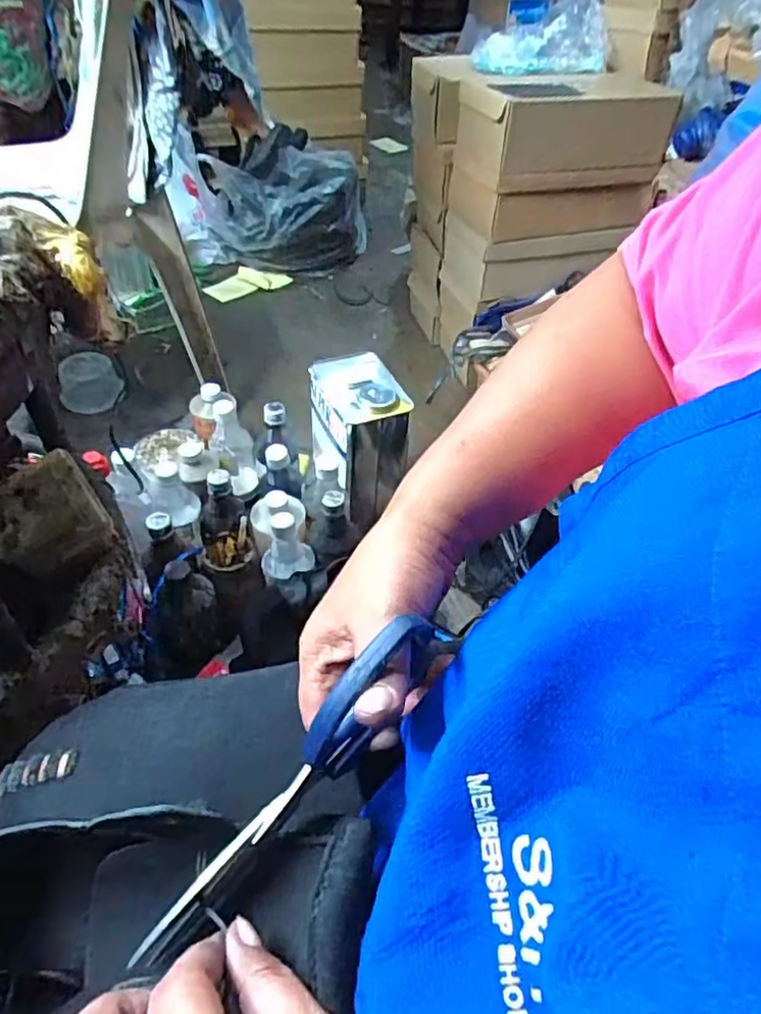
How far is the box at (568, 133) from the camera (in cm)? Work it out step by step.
Edge pixels: (456, 134), (672, 132)
Real size across the view ≈ 36.9 cm
Size in pixels = √((672 − 456)² + (134 − 132)²) = 216 px
Focal length ≈ 630 px
Depth = focal length × real size ÷ size in pixels = 630 × 36.9 ÷ 216 = 107.6 cm
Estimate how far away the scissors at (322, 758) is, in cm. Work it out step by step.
Edge pixels: (429, 620), (129, 980)
Real size across the view ≈ 21.0 cm
Size in pixels = √((429 − 129)² + (980 − 620)²) = 469 px
Depth = focal length × real size ÷ size in pixels = 630 × 21.0 ÷ 469 = 28.2 cm
